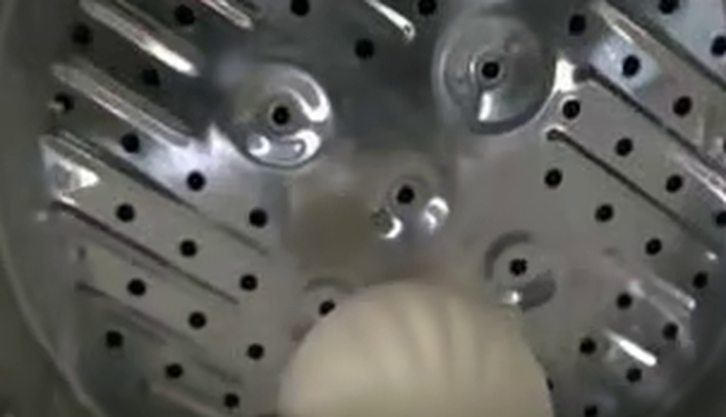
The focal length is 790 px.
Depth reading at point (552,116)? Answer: It's about 10.5 in away.
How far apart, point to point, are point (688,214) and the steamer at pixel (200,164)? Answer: ~6.7 in
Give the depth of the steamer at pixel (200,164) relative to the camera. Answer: Close to 10.3 in.
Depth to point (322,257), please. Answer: It's roughly 10.8 in from the lens.
